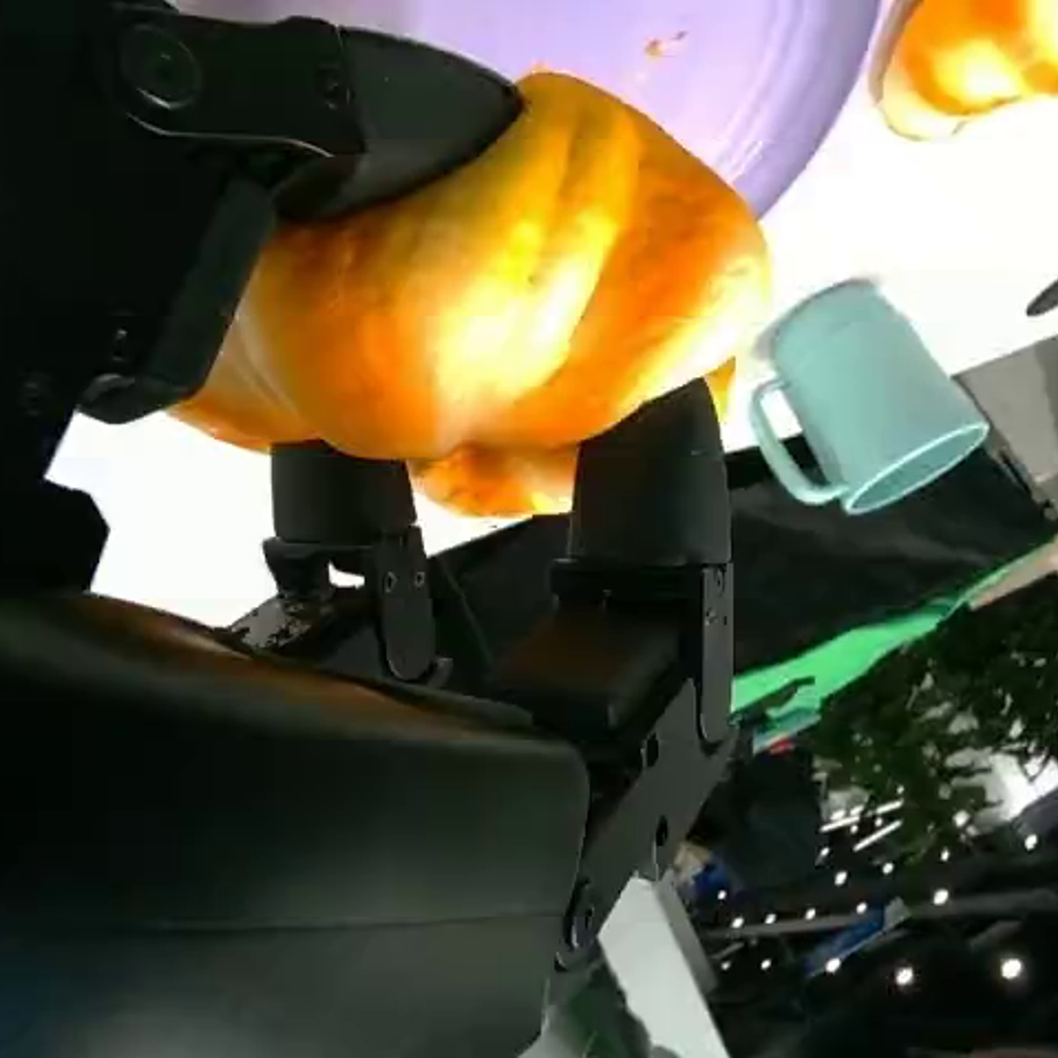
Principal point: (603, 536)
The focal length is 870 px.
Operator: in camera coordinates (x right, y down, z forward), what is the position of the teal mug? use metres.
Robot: (0.133, -0.053, 0.402)
